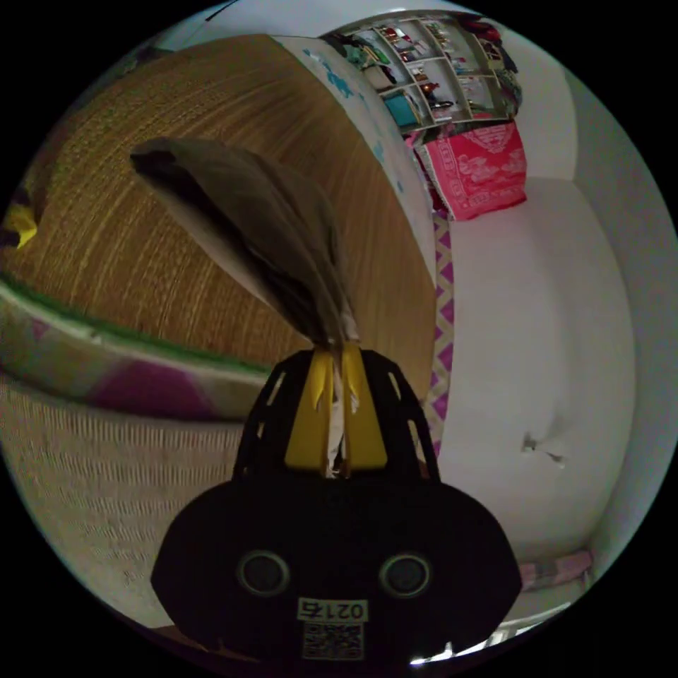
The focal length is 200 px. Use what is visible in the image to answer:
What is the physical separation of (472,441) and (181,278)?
5.925 feet

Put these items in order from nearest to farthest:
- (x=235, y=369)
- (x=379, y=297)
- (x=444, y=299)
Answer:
1. (x=235, y=369)
2. (x=379, y=297)
3. (x=444, y=299)

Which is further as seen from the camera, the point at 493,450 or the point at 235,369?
the point at 493,450

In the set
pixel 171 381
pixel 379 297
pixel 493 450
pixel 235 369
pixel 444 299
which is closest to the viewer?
pixel 171 381

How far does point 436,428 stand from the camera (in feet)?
4.67

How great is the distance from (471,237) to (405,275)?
1.30 m

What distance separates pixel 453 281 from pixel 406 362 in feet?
3.69

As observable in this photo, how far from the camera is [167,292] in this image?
0.631ft

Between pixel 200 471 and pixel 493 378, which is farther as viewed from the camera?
pixel 493 378

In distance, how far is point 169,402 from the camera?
0.647 ft

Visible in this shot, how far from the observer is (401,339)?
88.9 centimetres

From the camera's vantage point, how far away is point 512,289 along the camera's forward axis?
4.169 feet

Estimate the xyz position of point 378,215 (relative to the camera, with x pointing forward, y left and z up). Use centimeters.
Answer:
(67.7, -14.5, 50.6)

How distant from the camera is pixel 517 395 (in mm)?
1136

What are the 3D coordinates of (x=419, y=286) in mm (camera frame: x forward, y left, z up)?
(1140, -477, 361)

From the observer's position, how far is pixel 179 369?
0.684ft

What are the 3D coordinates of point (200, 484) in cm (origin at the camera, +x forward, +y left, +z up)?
(21.5, 21.4, -21.1)

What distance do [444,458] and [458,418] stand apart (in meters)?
0.34

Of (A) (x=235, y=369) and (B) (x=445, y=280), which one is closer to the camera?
(A) (x=235, y=369)

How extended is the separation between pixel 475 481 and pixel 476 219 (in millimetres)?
2365

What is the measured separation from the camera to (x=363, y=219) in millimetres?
581

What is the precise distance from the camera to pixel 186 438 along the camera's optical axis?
0.21 m

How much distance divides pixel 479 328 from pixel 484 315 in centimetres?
12.0
